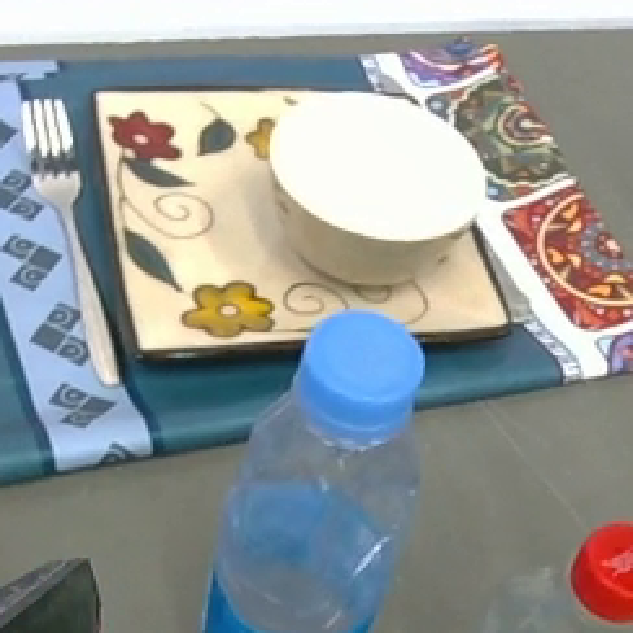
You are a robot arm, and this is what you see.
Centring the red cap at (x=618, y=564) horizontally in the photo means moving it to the left.
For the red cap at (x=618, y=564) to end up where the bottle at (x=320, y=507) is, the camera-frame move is 9.2 centimeters to the left, 2.0 centimeters up and 3.2 centimeters back.
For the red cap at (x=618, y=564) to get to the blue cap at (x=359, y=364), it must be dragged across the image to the left.
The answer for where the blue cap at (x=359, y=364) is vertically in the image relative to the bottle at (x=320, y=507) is up.
